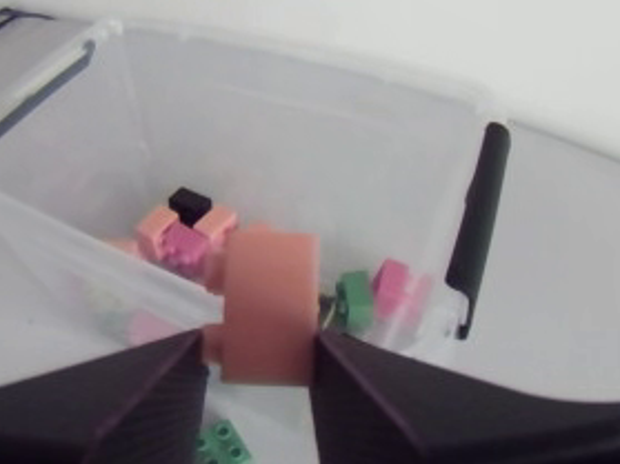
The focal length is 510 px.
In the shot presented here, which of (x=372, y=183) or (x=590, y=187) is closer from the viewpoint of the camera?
(x=372, y=183)

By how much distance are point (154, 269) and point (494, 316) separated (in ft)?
0.93

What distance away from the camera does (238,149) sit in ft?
1.19

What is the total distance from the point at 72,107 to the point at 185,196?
0.12 metres

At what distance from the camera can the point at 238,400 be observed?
0.33m

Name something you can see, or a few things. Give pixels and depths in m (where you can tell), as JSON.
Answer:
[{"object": "clear container", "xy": [285, 69]}, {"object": "reddish-brown brick", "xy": [267, 298], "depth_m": 0.101}]

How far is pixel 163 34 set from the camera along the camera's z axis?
12.49 inches

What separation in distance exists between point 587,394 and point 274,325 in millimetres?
332

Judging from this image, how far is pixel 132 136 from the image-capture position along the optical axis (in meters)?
0.38

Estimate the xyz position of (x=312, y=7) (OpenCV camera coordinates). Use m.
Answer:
(0.006, -0.264, 0.557)

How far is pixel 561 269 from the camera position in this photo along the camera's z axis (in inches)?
15.80

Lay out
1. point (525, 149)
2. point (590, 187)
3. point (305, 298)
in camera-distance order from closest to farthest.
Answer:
point (305, 298)
point (590, 187)
point (525, 149)

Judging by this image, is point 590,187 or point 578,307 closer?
point 578,307

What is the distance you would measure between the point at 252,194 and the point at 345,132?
10.5cm

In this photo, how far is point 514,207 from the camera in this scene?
44.9 cm

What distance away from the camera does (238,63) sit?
1.026 ft

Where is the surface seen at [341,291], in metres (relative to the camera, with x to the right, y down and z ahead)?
(0.022, 0.042, 0.351)

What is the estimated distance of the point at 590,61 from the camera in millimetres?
453
